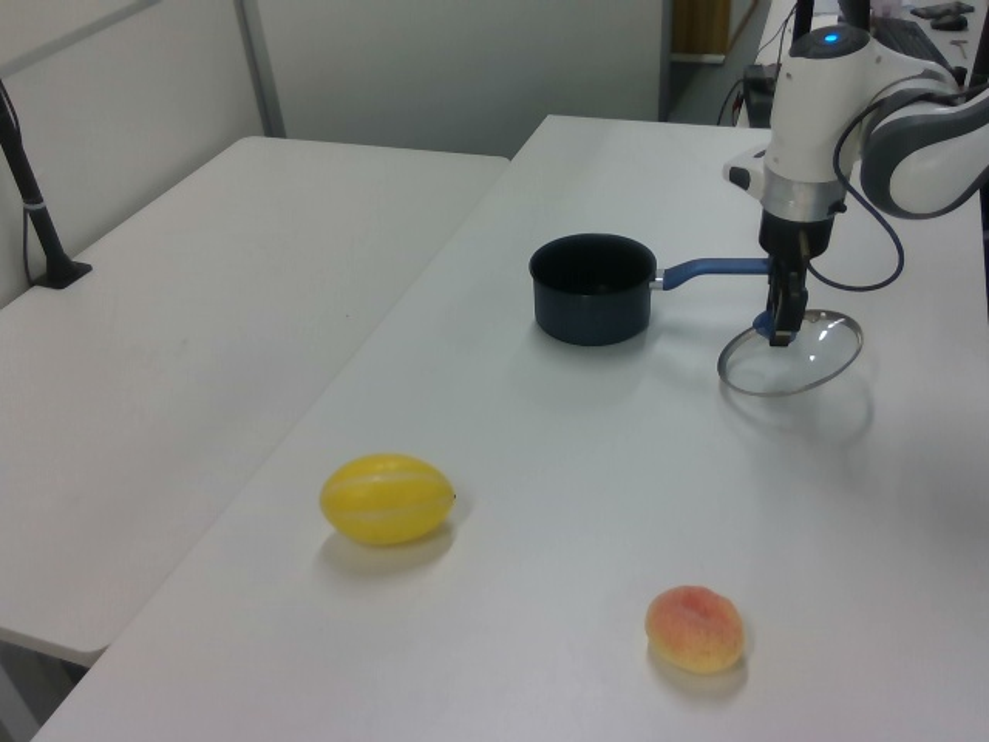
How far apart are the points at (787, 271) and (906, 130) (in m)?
0.230
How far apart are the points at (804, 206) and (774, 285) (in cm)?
11.8
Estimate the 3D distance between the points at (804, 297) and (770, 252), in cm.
6.1
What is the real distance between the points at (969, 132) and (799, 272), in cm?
25.2
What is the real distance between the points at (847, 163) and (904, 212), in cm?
11.0
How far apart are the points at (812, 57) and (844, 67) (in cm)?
3.0
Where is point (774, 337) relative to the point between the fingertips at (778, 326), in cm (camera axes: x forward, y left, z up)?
-3.4, 1.4, -1.4
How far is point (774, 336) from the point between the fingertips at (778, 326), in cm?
4.0
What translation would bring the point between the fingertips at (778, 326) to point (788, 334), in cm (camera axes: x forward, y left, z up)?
-4.9, 0.2, -1.1
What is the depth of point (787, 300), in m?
1.015
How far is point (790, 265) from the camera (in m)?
1.020
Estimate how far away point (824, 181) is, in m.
0.942
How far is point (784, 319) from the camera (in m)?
1.055
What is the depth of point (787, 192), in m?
0.959
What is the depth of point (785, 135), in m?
0.924
